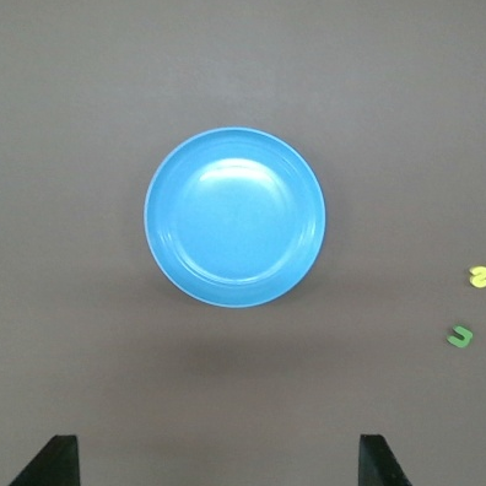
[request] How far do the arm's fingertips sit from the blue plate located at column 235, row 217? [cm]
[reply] roughly 39.1 centimeters
